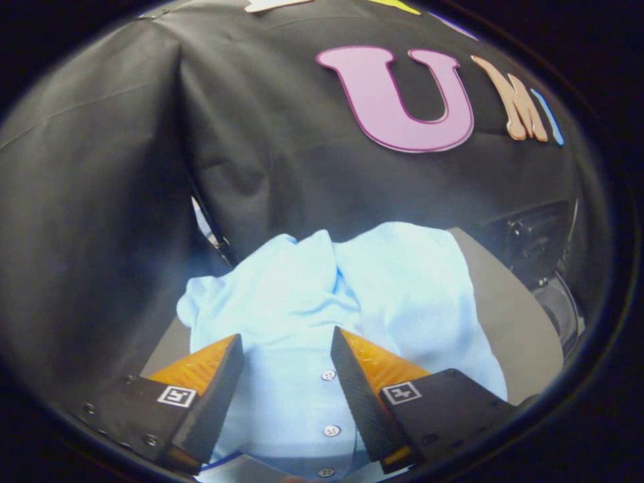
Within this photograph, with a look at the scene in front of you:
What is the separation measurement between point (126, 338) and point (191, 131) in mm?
476

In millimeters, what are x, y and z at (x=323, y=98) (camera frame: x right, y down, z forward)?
(14, -336, 359)

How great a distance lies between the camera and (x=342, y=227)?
52.8 centimetres

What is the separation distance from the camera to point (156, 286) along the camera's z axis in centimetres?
28.0

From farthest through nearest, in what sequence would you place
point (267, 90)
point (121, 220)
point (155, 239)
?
point (267, 90), point (155, 239), point (121, 220)

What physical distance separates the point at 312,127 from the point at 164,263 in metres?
0.414

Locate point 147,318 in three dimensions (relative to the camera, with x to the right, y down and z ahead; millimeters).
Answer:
(-275, 142, 248)

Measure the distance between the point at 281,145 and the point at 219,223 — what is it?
246mm

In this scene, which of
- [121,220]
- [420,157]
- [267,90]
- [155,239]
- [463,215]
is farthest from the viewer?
[463,215]

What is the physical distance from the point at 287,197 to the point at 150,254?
0.316 metres

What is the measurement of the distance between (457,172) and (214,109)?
1.862 ft

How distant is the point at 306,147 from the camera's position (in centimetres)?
42.4

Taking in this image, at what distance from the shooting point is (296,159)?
0.438 m

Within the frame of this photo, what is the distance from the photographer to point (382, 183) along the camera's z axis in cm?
46.1

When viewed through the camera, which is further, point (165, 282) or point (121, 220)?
point (165, 282)

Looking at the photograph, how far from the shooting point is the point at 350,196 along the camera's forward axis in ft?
1.585

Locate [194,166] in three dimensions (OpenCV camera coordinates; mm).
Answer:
(-265, -188, 387)

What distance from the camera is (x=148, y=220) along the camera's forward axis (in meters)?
0.277

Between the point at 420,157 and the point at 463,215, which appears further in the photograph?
the point at 463,215

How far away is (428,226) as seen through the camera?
0.509 m

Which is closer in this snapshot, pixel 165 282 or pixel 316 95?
pixel 165 282

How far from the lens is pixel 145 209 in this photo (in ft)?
0.883

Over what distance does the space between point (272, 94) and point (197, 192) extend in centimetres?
29.2
